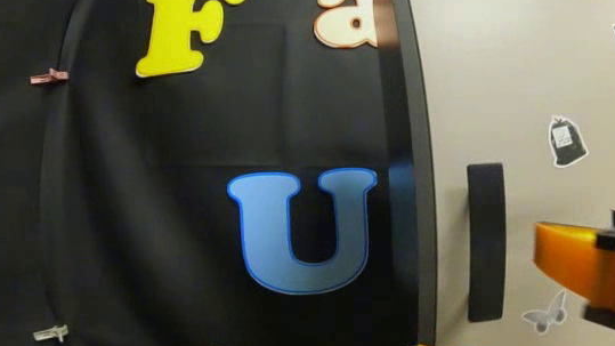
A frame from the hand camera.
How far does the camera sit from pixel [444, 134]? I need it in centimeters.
about 30.5 centimeters
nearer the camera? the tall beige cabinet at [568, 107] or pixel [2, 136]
the tall beige cabinet at [568, 107]
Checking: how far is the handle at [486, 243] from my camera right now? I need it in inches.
about 10.6 inches
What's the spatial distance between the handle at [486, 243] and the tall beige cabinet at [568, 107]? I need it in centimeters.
about 17.4 centimeters
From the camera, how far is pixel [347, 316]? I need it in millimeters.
about 716 millimeters
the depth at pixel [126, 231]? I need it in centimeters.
about 75.8 centimeters
